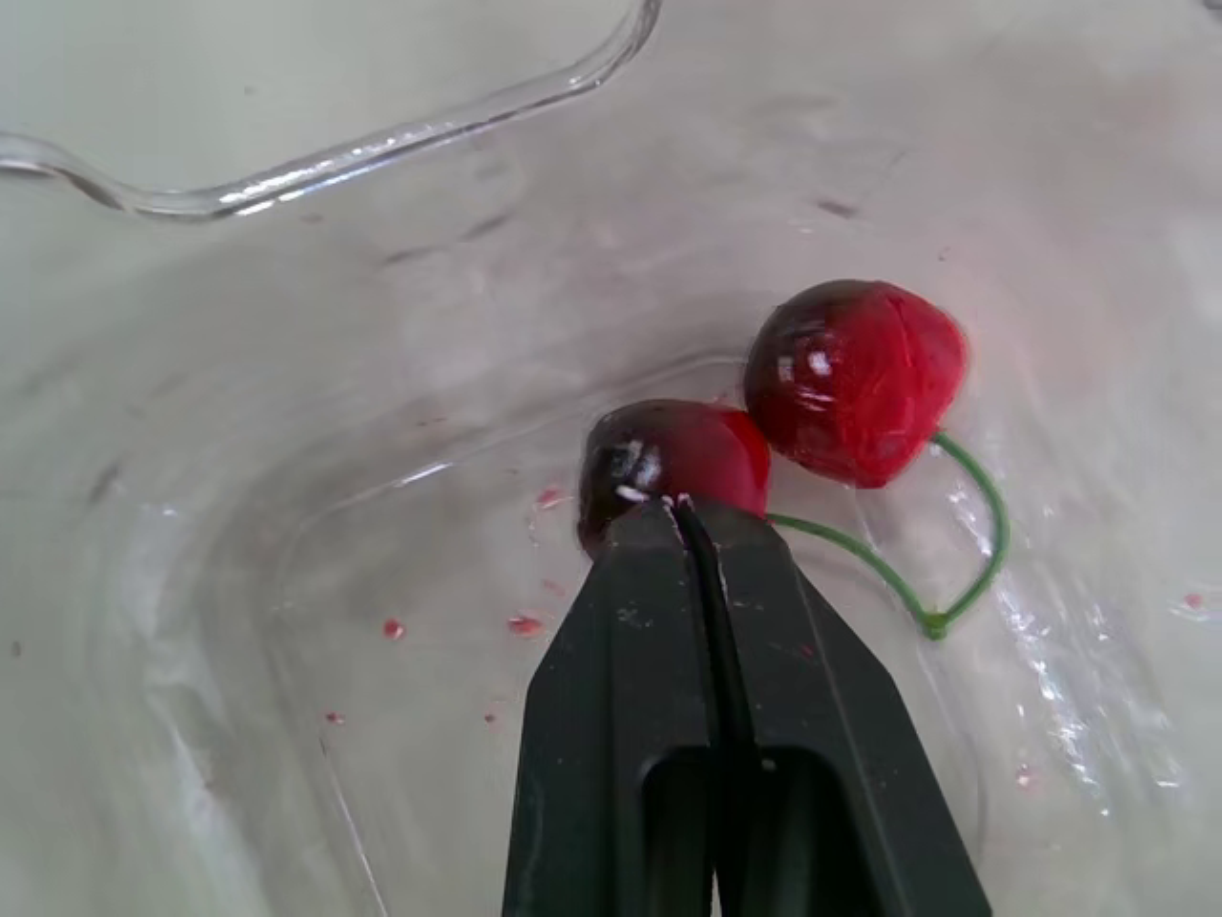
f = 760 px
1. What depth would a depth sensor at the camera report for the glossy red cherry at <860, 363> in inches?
4.3 inches.
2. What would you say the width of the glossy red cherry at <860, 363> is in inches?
1.2 inches.
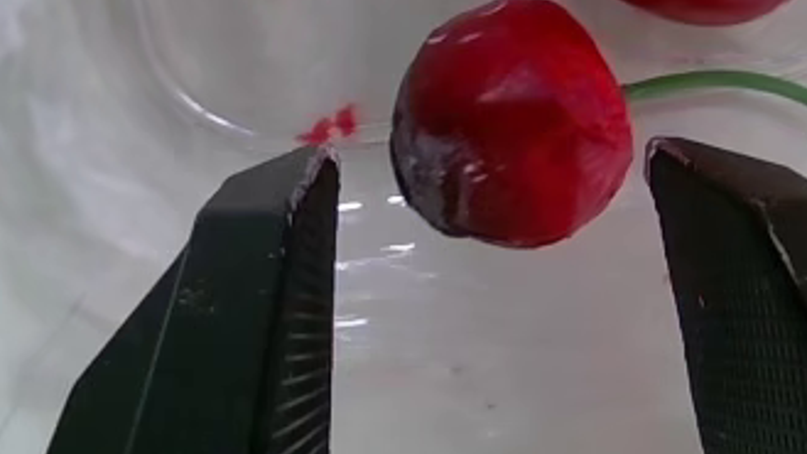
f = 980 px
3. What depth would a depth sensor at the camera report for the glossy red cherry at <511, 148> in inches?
4.0 inches.
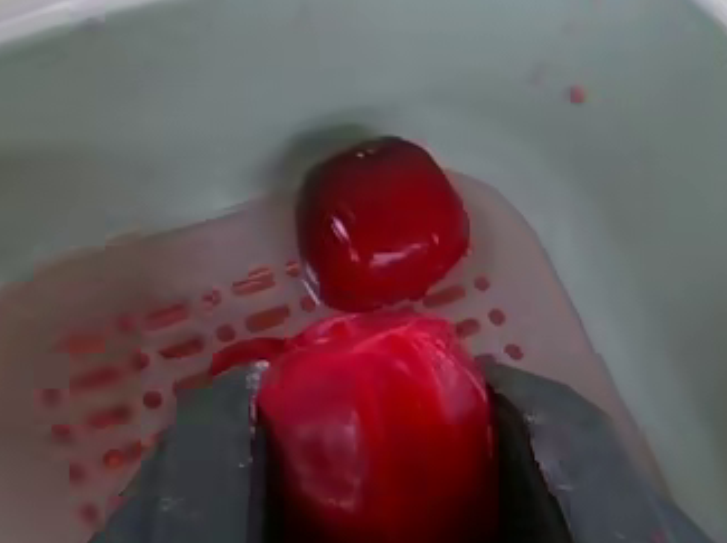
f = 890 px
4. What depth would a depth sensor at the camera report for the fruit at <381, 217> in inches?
6.4 inches.
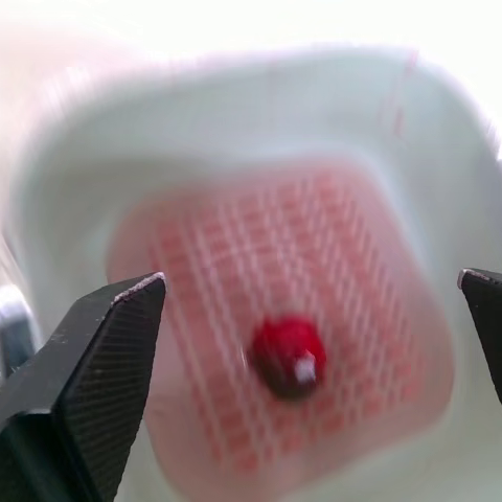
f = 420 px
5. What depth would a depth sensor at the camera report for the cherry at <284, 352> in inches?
6.6 inches.
